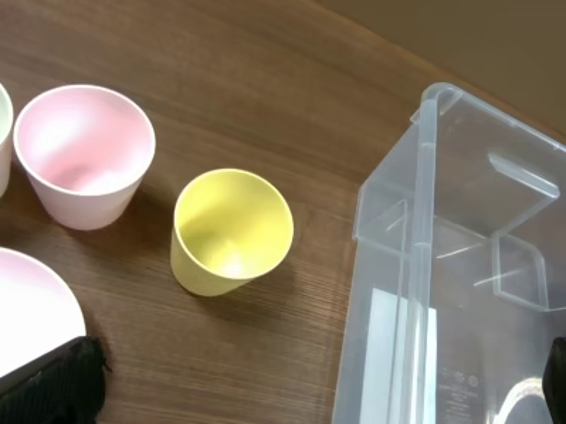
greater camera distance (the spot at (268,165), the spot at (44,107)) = the spot at (268,165)
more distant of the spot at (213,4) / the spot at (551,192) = the spot at (213,4)
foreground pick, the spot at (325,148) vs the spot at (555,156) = the spot at (555,156)
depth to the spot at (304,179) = 43.5 cm
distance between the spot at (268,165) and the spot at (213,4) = 19.5 cm
